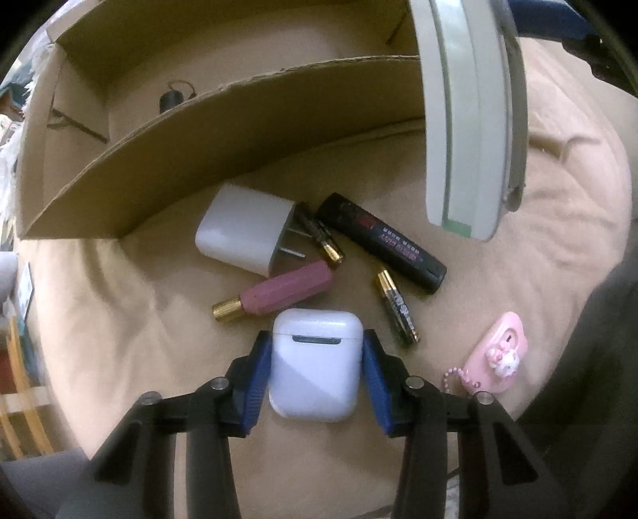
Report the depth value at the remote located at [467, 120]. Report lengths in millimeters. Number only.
40
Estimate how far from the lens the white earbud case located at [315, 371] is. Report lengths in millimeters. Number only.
100
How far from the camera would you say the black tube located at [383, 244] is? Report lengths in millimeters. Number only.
131
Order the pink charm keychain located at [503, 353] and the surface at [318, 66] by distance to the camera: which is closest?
surface at [318, 66]
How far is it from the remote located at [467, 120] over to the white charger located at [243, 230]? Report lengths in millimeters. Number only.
106
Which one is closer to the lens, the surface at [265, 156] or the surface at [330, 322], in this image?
surface at [330, 322]
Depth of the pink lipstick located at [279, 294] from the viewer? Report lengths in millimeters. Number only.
119
